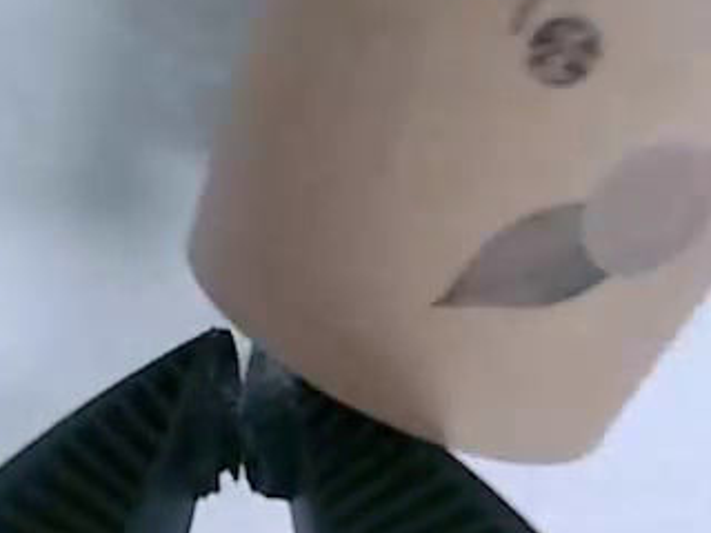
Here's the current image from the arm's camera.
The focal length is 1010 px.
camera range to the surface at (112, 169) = 7 inches.
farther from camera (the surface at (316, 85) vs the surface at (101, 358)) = The surface at (101, 358).
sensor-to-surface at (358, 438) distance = 5 inches.
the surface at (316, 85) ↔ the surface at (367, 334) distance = 1 inch.
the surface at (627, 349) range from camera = 5 inches.
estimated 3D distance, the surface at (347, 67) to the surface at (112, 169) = 3 inches.
